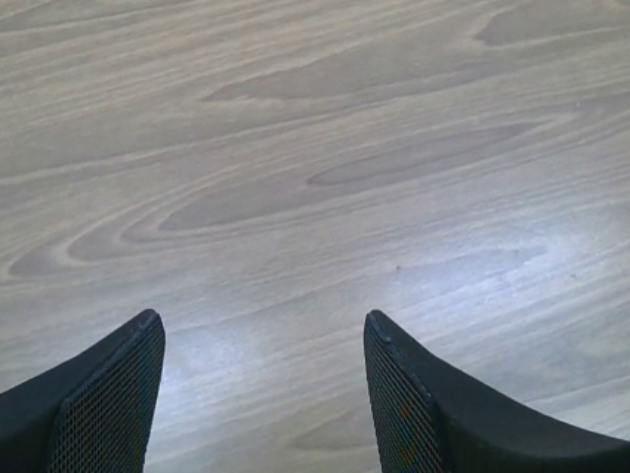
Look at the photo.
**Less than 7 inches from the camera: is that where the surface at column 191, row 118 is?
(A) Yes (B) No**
(B)

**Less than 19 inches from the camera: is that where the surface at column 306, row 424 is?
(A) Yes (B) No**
(A)

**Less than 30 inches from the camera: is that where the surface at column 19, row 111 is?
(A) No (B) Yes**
(B)

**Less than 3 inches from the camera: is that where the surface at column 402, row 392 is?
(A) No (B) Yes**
(A)

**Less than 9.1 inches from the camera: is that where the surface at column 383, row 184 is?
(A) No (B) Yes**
(A)

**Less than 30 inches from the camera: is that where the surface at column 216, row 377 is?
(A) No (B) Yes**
(B)

